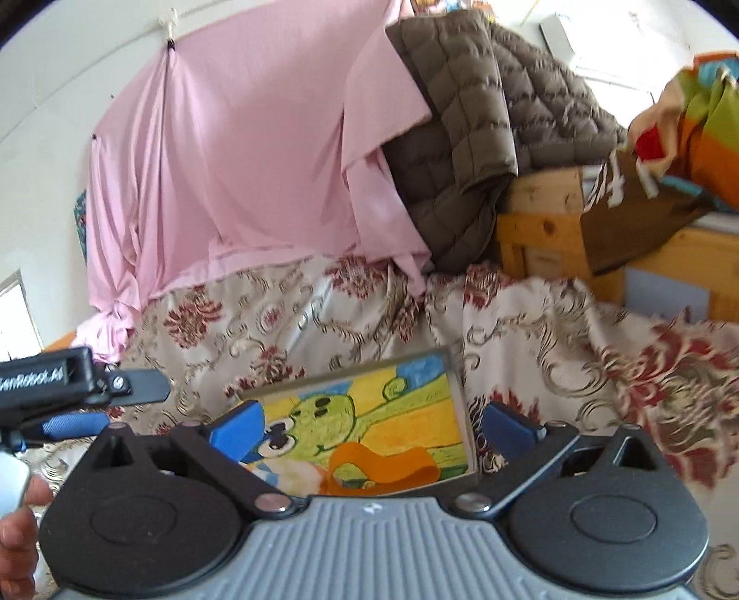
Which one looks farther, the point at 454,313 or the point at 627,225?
the point at 454,313

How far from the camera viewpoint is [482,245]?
2.156 feet

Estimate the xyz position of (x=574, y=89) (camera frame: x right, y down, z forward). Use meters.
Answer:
(0.478, -0.551, 0.572)

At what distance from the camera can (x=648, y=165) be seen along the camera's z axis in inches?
9.90

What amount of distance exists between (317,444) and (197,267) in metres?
0.610

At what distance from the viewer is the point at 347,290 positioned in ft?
2.148

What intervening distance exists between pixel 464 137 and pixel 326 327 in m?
0.426

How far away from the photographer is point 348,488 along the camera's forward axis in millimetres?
262

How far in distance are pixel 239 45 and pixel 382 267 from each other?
1010 mm

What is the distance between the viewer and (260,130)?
92.5 cm

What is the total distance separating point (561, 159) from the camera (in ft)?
1.732

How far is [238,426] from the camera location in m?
0.102

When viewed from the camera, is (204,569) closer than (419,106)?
Yes

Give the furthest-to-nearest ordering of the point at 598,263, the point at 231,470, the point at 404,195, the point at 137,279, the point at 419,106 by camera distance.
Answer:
the point at 137,279 → the point at 404,195 → the point at 419,106 → the point at 598,263 → the point at 231,470

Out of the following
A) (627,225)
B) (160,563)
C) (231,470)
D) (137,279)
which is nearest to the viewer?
(160,563)

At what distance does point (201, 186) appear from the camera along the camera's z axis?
0.905 m

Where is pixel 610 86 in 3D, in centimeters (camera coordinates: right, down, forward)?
(115.4, -114.0, 106.3)

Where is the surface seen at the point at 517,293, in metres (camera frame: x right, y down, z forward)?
(0.196, -0.036, 0.436)

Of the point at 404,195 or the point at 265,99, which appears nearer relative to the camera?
the point at 404,195

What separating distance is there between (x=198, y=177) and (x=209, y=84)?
0.374 meters

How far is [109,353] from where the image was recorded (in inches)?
26.60

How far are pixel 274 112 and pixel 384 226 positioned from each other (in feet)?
2.008

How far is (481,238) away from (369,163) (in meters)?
0.302
